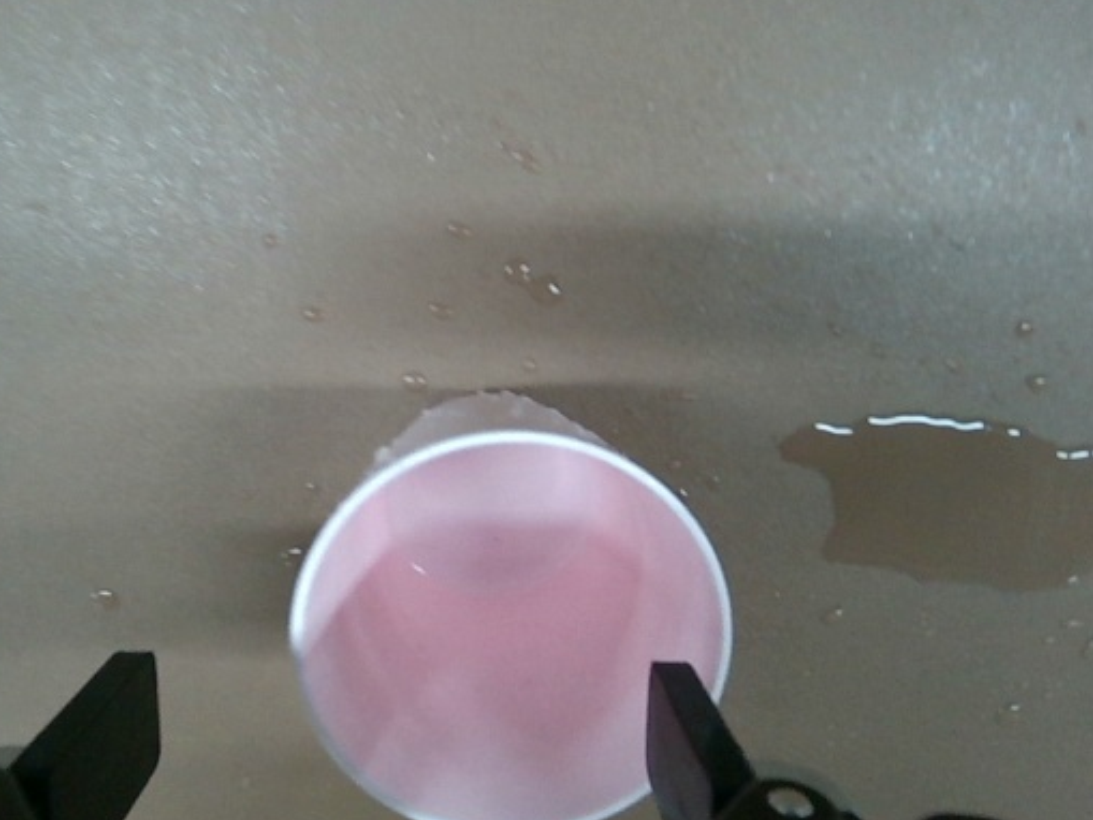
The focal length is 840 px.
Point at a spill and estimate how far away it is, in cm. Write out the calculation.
Pixel: (943, 499)
Opposite edges: (950, 579), (965, 421)
Size in the image = sqrt((965 - 950)^2 + (579 - 421)^2) = 159 px
Physical size ≈ 4.6 cm
Depth = focal length * physical size / size in the image = 840 * 4.6 / 159 = 24.3 cm
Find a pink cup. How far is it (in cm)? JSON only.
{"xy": [475, 694], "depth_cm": 19.6}
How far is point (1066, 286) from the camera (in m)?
0.217
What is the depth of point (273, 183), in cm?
20.9
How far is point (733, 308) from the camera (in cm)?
21.7
